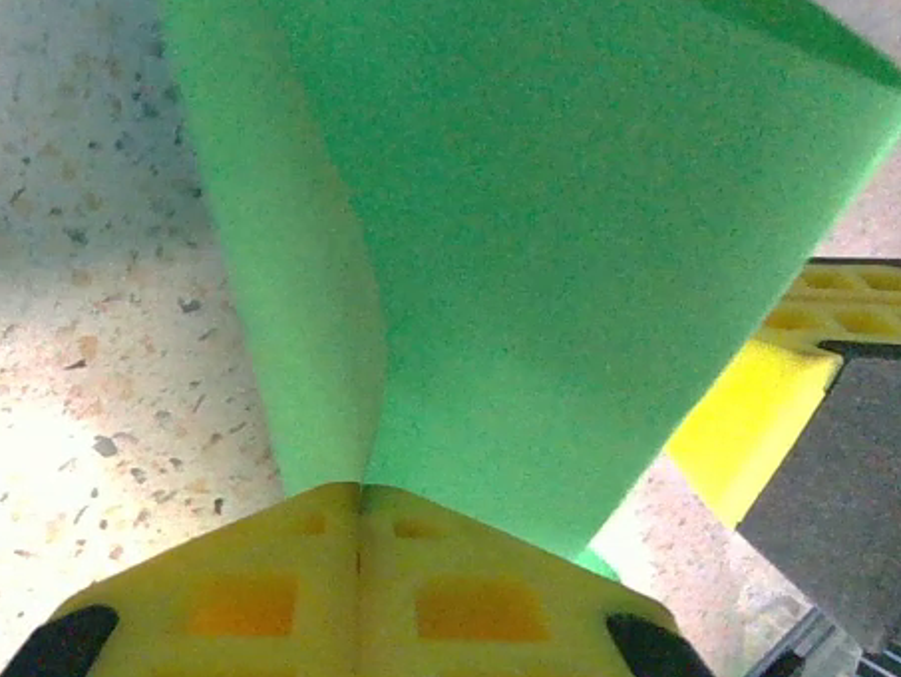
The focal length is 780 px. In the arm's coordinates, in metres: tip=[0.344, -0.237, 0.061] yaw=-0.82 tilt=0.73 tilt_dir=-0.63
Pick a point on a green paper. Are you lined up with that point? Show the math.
Green paper: at (522, 174)
Spot straight below the gripper: (162, 373)
Error right in the picture ≈ 0.018 m
Error up in the picture ≈ 0.042 m
Picture right, in the arm's axes = (cos(yaw), sin(yaw)) = (cos(-0.82), sin(-0.82)) = (0.682, -0.731)
Picture up, in the arm's axes = (-sin(yaw), cos(yaw)) = (0.731, 0.682)
Move = error right · picture right + error up · picture up = 0.018 · (0.682, -0.731) + 0.042 · (0.731, 0.682) = (0.043, 0.015) m
Goal = tip + move = (0.344, -0.237) + (0.043, 0.015) = (0.387, -0.222) m
Length of the move = √(0.043² + 0.015²) = 0.046 m
Lined up (within 0.02 m)? 0.046 ≥ 0.02, so no
